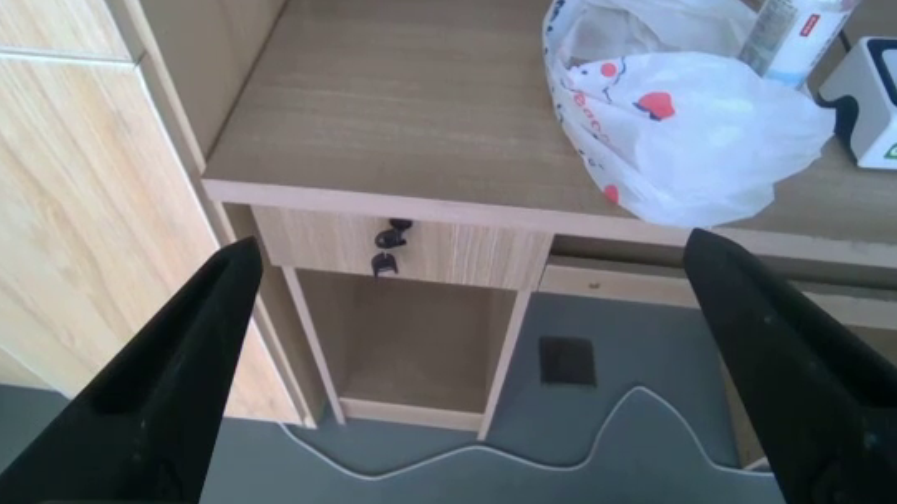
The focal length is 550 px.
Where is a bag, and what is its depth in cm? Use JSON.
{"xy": [690, 131], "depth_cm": 39.2}
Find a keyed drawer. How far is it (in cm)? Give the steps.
Pixel: (455, 254)
Endpoints: (263, 234), (542, 262)
Size in pixels = √((542 − 263)² + (262 − 234)²) = 280 px
Actual size ≈ 28.1 cm
Distance = focal length × actual size / size in pixels = 550 × 28.1 / 280 = 55.2 cm
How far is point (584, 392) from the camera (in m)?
1.090
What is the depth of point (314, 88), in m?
0.553
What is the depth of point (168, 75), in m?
0.422
